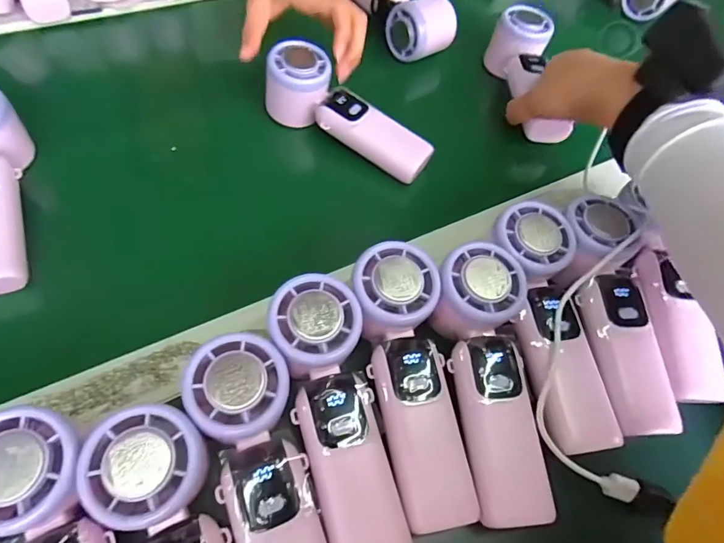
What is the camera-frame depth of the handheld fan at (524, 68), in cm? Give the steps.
Opposite edges: (513, 4), (539, 143)
Actual size across the view ≈ 14.4 cm
Size in pixels = √((539 − 513)² + (143 − 4)²) = 141 px
Focal length ≈ 450 px
Distance = focal length × actual size ÷ size in pixels = 450 × 14.4 ÷ 141 = 46.0 cm
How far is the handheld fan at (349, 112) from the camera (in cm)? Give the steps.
Opposite edges: (267, 53), (413, 181)
Actual size across the view ≈ 17.2 cm
Size in pixels = √((413 − 267)² + (181 − 53)²) = 194 px
Distance = focal length × actual size ÷ size in pixels = 450 × 17.2 ÷ 194 = 39.9 cm
